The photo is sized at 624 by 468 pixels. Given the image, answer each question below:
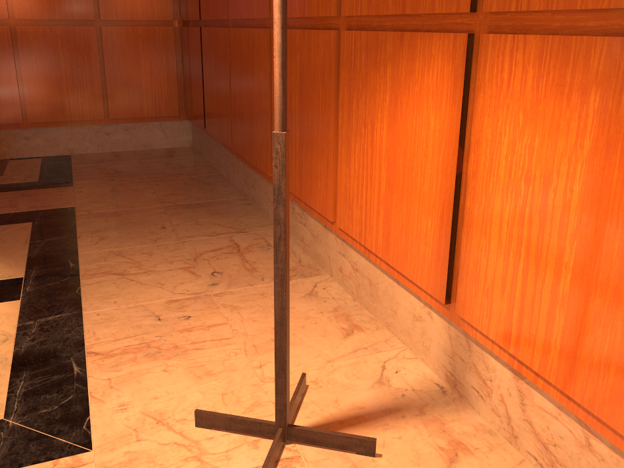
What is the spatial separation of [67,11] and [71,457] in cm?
403

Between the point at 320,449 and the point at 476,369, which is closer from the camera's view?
the point at 320,449

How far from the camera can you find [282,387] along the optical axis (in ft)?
4.98

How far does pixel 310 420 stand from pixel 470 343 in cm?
50

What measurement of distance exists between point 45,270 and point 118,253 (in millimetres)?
338

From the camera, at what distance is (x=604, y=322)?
119 cm

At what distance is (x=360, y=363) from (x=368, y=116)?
0.83 metres

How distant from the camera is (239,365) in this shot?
76.1 inches

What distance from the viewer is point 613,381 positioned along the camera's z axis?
119 centimetres

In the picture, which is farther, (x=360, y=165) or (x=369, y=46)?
(x=360, y=165)

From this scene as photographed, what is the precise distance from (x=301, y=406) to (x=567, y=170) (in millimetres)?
990

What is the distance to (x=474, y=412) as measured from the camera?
1.72 m

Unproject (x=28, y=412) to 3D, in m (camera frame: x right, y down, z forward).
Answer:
(-0.81, 0.51, 1.69)

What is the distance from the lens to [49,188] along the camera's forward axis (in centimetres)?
391

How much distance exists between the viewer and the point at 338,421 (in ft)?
5.49

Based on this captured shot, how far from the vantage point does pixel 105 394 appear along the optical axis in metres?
1.77

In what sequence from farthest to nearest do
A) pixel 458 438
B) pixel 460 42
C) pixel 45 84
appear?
pixel 45 84
pixel 458 438
pixel 460 42

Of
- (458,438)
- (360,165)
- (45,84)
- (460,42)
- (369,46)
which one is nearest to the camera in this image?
(460,42)

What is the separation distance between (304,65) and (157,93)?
113 inches

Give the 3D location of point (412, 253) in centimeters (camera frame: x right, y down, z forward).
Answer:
(31, 6, 184)

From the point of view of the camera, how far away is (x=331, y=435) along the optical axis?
60.9 inches

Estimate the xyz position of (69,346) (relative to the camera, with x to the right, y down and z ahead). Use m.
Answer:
(-0.84, 0.39, 2.03)
